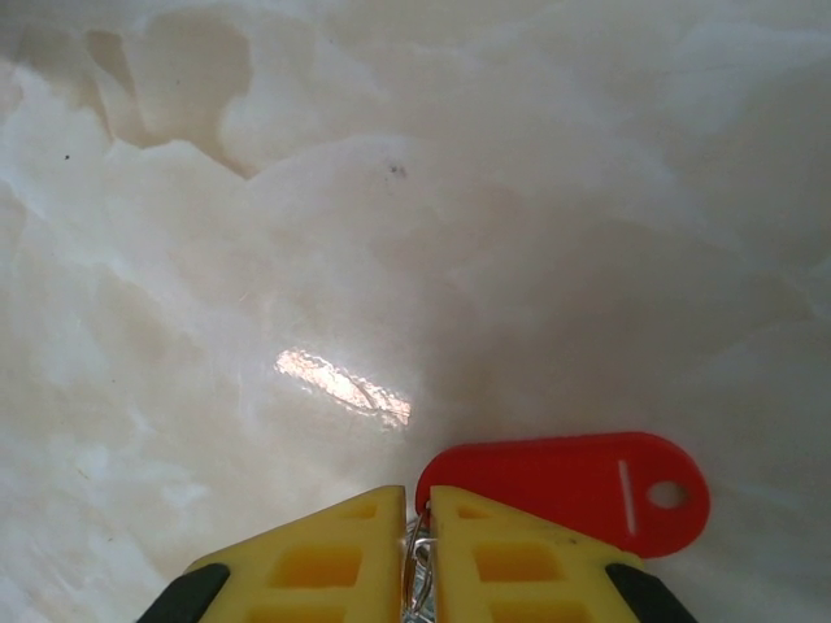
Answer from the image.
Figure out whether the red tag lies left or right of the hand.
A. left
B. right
B
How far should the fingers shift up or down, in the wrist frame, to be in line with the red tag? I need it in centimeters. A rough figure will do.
up by 1 centimetre
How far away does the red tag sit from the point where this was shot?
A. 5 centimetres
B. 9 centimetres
B
